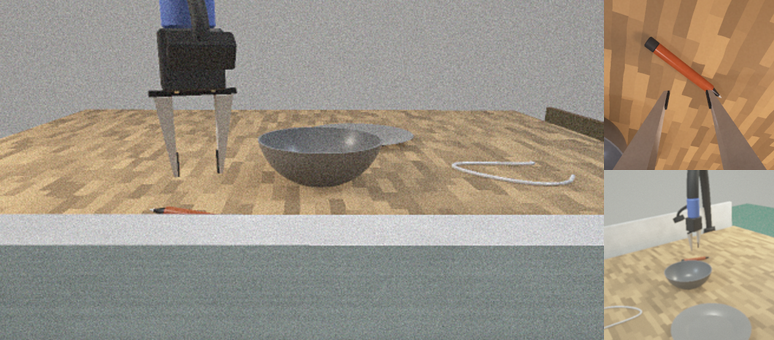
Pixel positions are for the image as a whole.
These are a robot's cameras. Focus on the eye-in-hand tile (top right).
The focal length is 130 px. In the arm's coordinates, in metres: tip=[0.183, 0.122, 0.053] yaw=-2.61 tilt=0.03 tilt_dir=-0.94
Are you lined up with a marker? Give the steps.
Marker: pixel (679, 65)
Where the gripper would land: (687, 75)
Offset right in the image ≈ -0.010 m
Offset up in the image ≈ 0.014 m
Image right, in the arm's axes = (cos(yaw), sin(yaw)) = (cos(-2.61), sin(-2.61)) = (-0.862, -0.507)
Image up, in the arm's axes = (-sin(yaw), cos(yaw)) = (0.507, -0.862)
Move = offset right · image right + offset up · image up = -0.010 · (-0.862, -0.507) + 0.014 · (0.507, -0.862) = (0.016, -0.007) m
New position = tip + move = (0.183, 0.122) + (0.016, -0.007) = (0.199, 0.115) m
Distance to move = √(0.016² + (-0.007)²) = 0.017 m
Lined up (within 0.02 m)? 0.017 < 0.02, so yes
